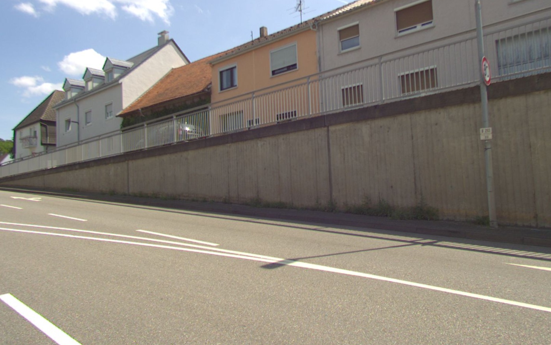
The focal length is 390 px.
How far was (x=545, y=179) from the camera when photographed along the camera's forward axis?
302 inches

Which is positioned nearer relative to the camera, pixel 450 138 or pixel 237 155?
pixel 450 138

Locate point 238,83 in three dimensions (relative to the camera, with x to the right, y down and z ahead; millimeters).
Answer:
(-2275, -5385, 24443)

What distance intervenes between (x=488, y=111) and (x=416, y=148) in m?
1.84

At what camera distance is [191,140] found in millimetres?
18766

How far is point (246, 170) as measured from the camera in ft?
44.6

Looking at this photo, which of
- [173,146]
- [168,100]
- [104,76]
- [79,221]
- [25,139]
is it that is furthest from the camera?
[25,139]

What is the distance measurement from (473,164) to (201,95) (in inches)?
810

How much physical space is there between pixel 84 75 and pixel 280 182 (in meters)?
32.9

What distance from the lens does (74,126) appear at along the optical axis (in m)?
39.6

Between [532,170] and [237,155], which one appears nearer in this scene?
[532,170]

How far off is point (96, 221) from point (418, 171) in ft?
29.6

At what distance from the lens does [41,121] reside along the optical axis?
146 feet

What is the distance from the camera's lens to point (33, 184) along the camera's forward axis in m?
29.0

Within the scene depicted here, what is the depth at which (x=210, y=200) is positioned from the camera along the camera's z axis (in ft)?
49.1

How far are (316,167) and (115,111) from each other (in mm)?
27713

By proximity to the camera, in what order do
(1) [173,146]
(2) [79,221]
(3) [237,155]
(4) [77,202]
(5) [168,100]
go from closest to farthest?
1. (2) [79,221]
2. (3) [237,155]
3. (1) [173,146]
4. (4) [77,202]
5. (5) [168,100]

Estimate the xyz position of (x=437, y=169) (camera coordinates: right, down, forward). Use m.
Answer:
(3.81, -0.06, 9.13)

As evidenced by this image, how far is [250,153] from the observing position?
1347 cm

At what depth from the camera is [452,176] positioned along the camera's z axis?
29.2 feet

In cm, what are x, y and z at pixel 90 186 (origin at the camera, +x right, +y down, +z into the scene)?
(-1033, 77, 2227)

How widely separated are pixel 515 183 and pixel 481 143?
3.43 ft

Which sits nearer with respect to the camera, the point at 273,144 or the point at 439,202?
the point at 439,202
